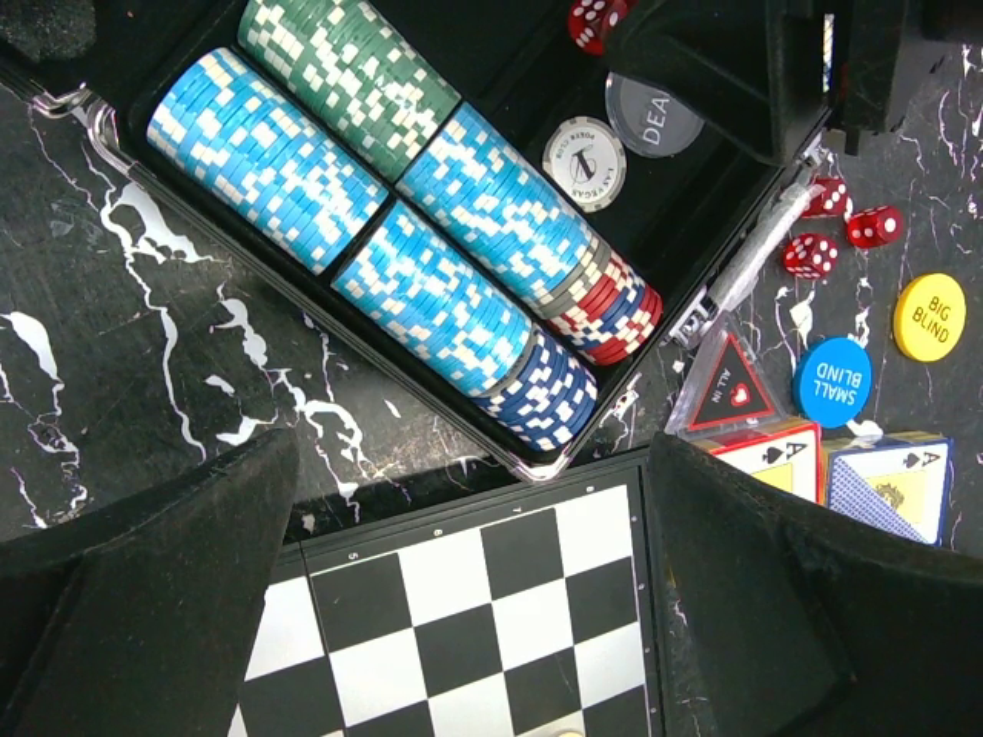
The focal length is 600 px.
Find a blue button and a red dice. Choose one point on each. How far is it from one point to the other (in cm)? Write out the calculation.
Blue button: at (834, 376), depth ≈ 32.4 cm
Red dice: at (810, 254), depth ≈ 29.4 cm
Offset in the image plane ≈ 6.8 cm
Depth offset = 32.4 − 29.4 = 3.0 cm
Distance = √(offset in the image plane² + depth offset²) = √(6.8² + 3.0²) = 7.4 cm
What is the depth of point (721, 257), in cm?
25.7
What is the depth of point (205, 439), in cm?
23.7
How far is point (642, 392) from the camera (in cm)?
29.5
